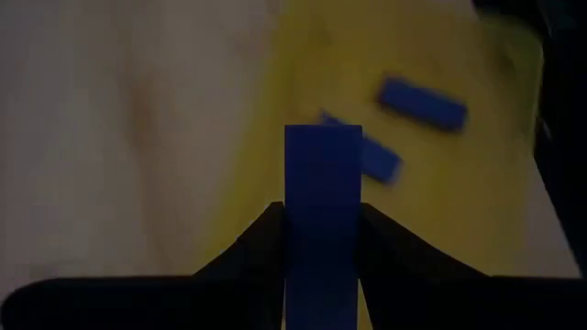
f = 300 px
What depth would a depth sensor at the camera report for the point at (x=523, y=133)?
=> Looks like 27.0cm.
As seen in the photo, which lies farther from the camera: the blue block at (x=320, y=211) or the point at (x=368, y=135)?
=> The point at (x=368, y=135), I'd say.
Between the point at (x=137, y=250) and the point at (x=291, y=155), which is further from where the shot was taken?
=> The point at (x=137, y=250), it's more distant.
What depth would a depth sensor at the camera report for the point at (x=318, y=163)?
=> Close to 9.2cm.
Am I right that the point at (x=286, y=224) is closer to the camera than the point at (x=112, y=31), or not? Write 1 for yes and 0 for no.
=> 1
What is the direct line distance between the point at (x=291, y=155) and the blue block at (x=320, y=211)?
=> Approximately 2.0cm.
